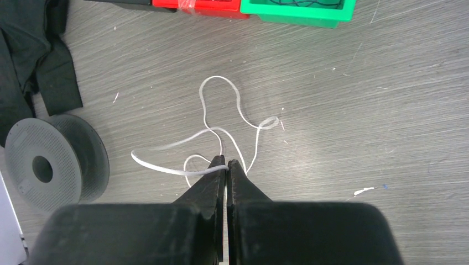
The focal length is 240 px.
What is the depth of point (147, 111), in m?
0.434
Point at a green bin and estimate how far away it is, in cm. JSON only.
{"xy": [321, 13], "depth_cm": 24.8}
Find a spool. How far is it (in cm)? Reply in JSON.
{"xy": [56, 154], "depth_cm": 43.3}
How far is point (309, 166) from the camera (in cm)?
36.2
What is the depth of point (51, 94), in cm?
48.2
